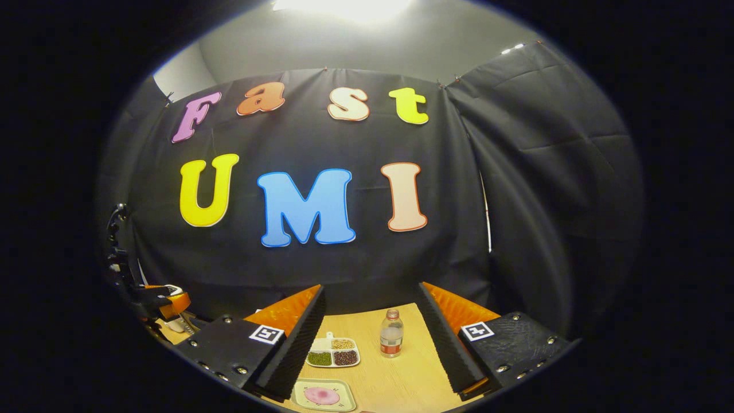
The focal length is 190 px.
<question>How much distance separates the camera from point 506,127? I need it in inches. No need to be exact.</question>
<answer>21 inches</answer>
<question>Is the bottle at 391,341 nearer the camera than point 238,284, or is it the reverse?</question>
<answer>the bottle at 391,341</answer>
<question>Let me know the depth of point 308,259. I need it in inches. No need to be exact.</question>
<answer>23 inches</answer>
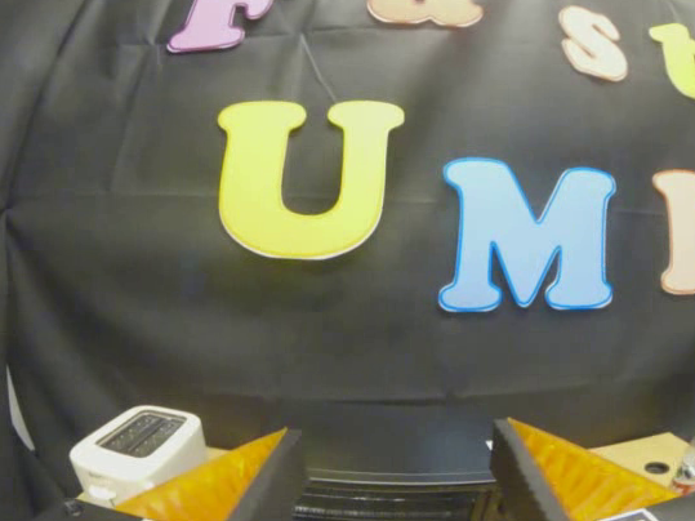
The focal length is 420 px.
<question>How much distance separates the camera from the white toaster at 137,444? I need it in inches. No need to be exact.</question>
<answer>18 inches</answer>
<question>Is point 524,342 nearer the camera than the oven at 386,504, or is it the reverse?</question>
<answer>the oven at 386,504</answer>
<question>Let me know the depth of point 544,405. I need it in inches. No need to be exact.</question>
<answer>28 inches</answer>
